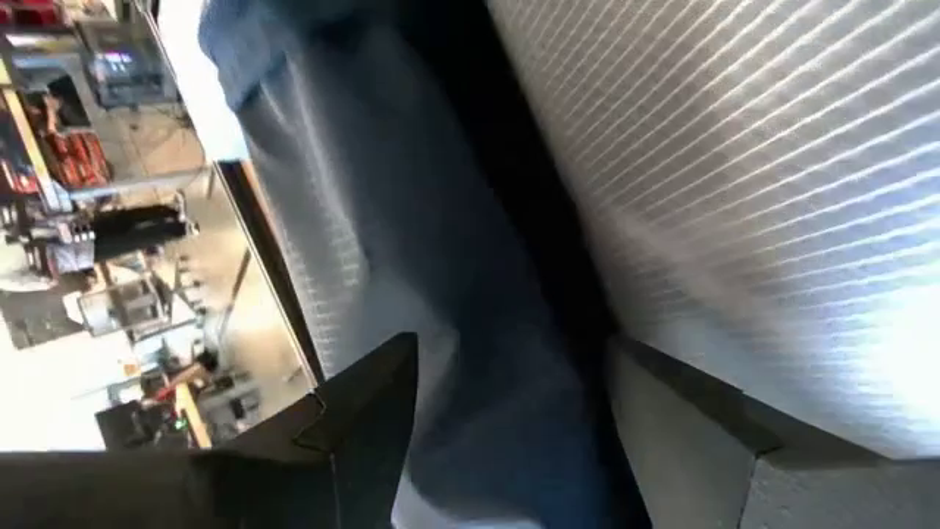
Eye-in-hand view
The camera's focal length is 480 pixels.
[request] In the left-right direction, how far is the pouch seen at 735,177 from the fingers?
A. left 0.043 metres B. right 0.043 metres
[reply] B
